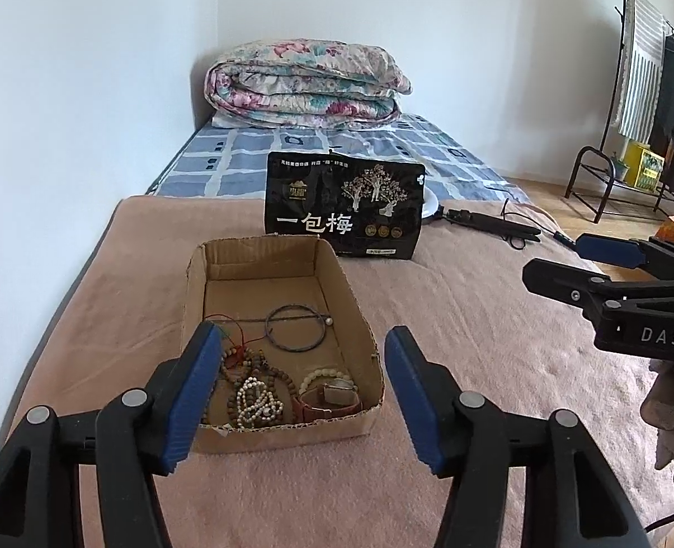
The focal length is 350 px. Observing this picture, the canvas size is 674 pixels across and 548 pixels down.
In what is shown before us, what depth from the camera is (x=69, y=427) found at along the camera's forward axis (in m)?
0.063

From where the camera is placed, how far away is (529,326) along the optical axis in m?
0.440

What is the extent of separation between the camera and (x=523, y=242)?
0.634m

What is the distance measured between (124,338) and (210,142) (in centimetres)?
81.7

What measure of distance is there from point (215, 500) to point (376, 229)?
41.2cm

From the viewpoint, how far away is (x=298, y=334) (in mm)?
394

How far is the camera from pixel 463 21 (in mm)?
1340

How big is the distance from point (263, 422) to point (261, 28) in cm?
161.2

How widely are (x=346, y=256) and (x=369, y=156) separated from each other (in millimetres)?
542

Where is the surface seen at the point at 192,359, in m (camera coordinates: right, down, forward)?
(-0.043, 0.027, 0.095)

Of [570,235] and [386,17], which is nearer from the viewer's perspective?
[386,17]

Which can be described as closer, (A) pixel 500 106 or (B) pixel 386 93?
(B) pixel 386 93

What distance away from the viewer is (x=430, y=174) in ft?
2.948

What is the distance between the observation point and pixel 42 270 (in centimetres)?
32.6

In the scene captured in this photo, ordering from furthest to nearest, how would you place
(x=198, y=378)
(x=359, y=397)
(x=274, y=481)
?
(x=359, y=397) → (x=274, y=481) → (x=198, y=378)

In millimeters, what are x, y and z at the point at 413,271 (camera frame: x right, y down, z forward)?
(117, -3, 522)

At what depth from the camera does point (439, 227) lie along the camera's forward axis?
0.642m

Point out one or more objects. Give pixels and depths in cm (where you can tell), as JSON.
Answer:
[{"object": "pink blanket", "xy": [466, 337], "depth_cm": 41.8}, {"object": "cardboard box", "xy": [357, 318], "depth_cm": 35.2}, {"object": "dark bangle", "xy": [297, 335]}, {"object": "watch", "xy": [331, 396], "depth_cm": 31.2}]
